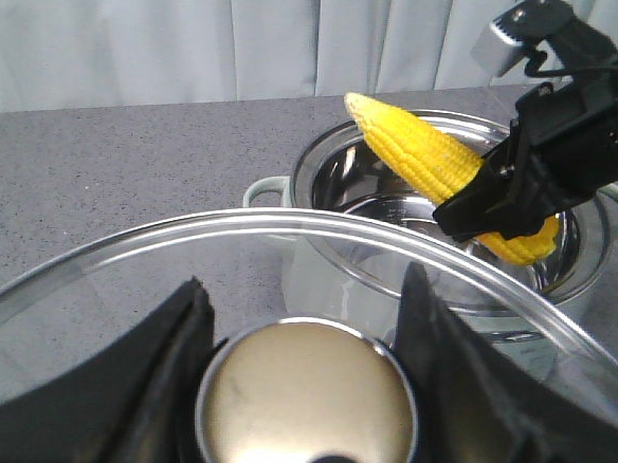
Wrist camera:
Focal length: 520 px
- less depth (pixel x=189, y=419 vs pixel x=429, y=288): Pixel x=189, y=419.
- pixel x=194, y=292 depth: 11.3 cm.
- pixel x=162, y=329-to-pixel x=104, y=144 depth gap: 56.0 cm.
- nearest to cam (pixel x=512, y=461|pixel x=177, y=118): Pixel x=512, y=461.
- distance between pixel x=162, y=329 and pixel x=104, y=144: 61.9 cm.
